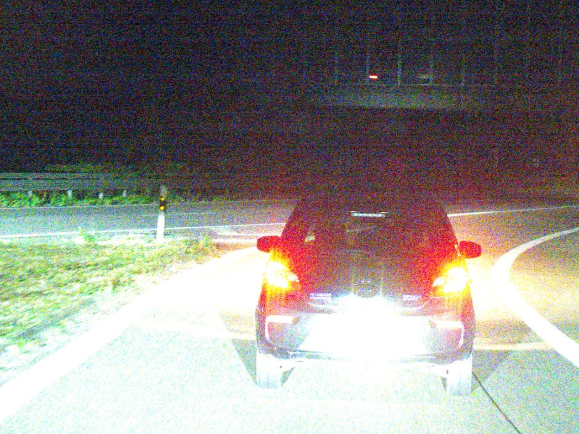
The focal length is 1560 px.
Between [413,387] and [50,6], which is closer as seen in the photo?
[413,387]

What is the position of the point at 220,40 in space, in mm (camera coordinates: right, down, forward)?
(-3420, -8753, 78315)

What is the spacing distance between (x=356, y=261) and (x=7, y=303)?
7596mm

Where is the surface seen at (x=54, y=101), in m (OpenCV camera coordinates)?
(-11.75, -5.71, 78.67)

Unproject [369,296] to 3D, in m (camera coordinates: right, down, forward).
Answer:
(0.52, 0.52, 10.31)

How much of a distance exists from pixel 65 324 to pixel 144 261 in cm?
843

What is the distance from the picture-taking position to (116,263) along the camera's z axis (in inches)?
947

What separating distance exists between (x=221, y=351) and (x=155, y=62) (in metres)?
63.9

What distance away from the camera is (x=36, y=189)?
1780 inches

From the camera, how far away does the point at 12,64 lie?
229ft

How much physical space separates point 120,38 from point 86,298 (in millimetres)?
59080

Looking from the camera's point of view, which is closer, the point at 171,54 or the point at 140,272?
the point at 140,272

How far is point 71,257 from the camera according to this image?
2472 cm

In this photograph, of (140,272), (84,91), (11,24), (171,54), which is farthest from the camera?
(171,54)

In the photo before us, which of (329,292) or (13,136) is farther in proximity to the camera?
(13,136)

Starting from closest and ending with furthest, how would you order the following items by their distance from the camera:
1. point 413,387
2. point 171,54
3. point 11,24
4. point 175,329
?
point 413,387 → point 175,329 → point 11,24 → point 171,54

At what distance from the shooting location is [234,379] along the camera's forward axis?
12322 mm

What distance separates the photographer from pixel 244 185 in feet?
184

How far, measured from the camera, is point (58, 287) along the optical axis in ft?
63.0

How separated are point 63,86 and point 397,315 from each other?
61902 millimetres

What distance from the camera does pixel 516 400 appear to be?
1156 cm

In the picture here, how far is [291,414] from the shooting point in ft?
34.4

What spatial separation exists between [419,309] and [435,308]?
4.3 inches
